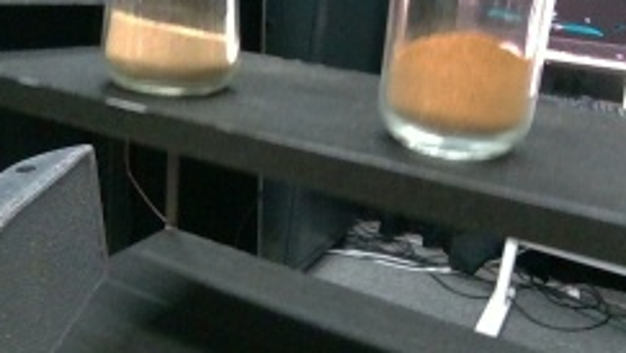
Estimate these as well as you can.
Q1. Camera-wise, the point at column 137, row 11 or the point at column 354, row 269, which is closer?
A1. the point at column 137, row 11

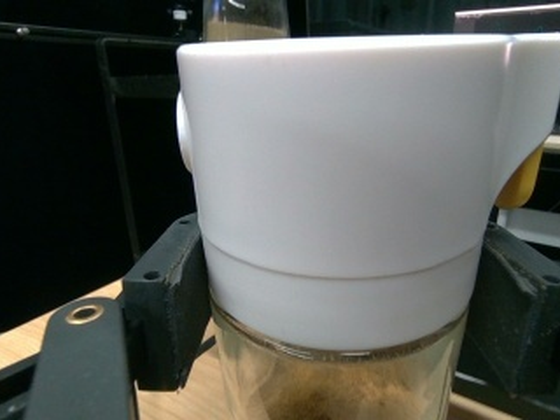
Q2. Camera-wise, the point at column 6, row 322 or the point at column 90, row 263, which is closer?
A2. the point at column 6, row 322

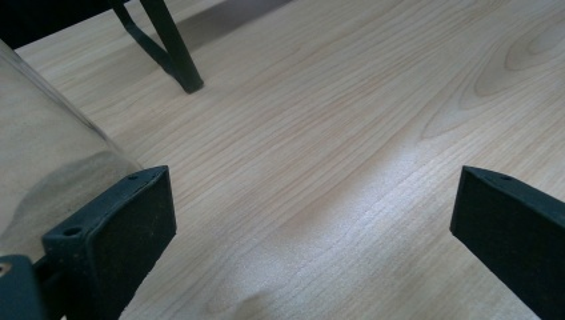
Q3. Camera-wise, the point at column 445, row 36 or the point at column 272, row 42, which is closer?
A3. the point at column 445, row 36

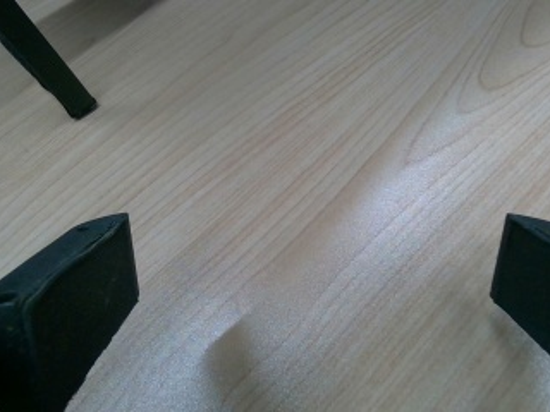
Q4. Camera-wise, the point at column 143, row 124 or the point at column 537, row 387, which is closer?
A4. the point at column 537, row 387

